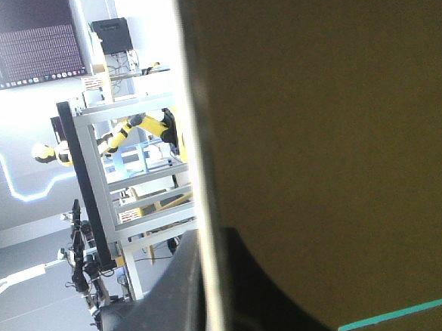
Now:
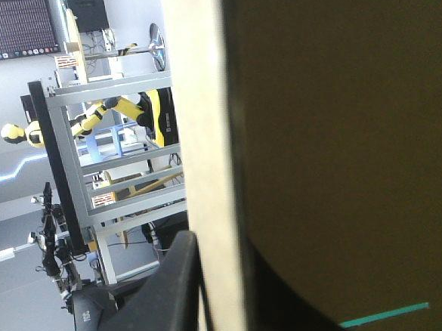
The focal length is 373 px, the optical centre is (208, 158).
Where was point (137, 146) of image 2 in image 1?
[161, 163]
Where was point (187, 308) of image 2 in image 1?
on the gripper
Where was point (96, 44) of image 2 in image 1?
[121, 65]
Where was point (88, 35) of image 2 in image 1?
[113, 57]
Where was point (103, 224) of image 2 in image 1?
[129, 239]
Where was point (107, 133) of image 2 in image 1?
[133, 150]
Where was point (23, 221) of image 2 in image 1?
[53, 238]
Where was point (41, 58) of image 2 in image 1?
[70, 81]
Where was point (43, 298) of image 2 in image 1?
[73, 315]
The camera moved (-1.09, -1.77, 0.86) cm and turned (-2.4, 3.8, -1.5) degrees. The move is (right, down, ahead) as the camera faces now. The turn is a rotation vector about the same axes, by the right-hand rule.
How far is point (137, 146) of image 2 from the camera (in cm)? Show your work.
Match in image 1: (161, 163)
Lens distortion: small
Corrected for the turn = (161, 163) rotated by (2.4, -3.8, 1.5) degrees = (136, 146)
Shift in x = 136 - 137 = -1 px, too small to triangulate
Depth ≈ 478.2 cm
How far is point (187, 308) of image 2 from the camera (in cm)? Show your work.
Match in image 1: it moves with the camera, so can't triangulate
Depth ≈ 7.8 cm
